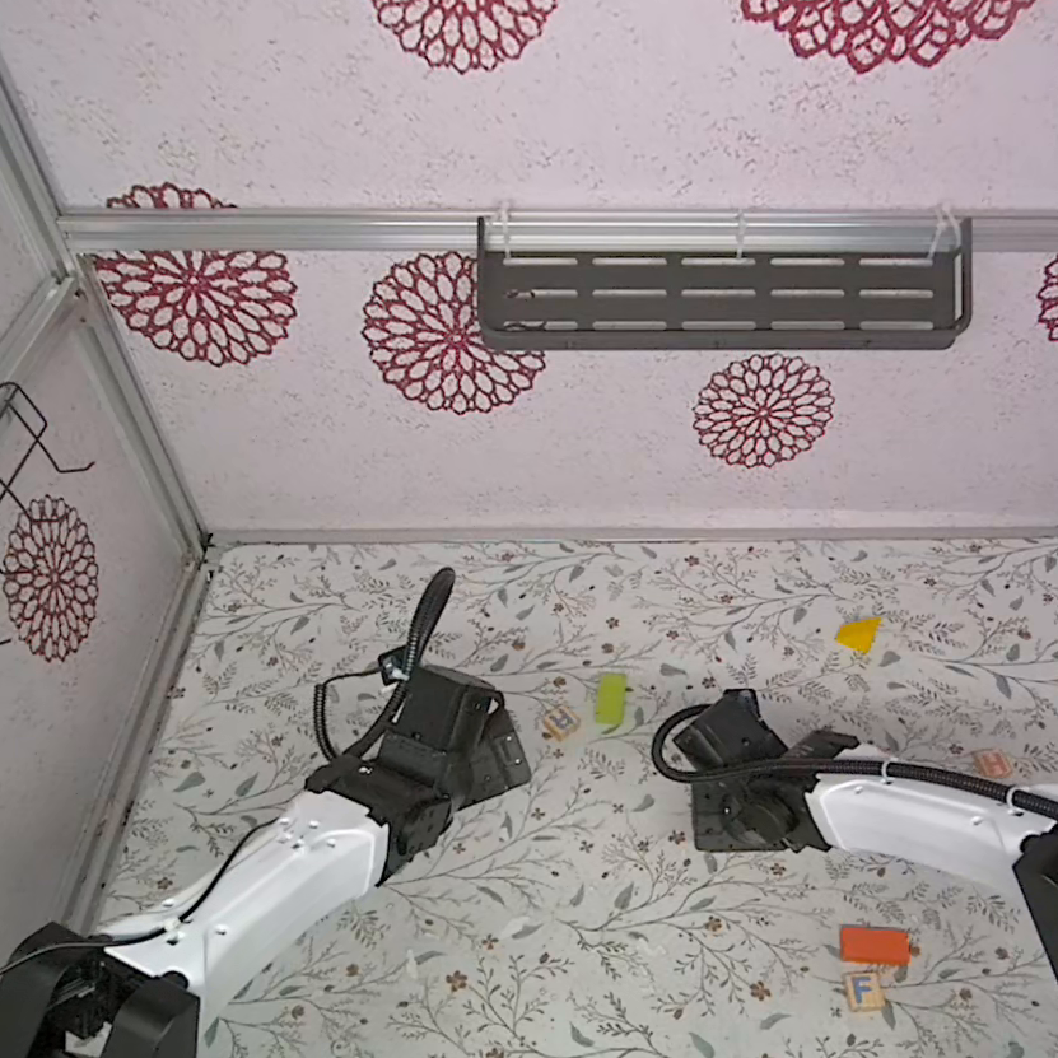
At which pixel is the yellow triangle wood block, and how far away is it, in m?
(863, 635), 1.121 m
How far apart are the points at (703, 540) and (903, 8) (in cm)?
61.9
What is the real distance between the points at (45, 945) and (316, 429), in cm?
81.6
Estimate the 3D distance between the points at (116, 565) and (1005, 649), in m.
1.053
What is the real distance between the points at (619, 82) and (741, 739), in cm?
59.9
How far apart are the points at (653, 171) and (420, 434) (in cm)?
42.0
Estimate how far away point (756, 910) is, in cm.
91.7
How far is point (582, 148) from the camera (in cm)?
90.2
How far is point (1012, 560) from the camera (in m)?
1.218
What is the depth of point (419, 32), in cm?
82.6
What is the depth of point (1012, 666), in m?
1.116
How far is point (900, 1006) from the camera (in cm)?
85.8
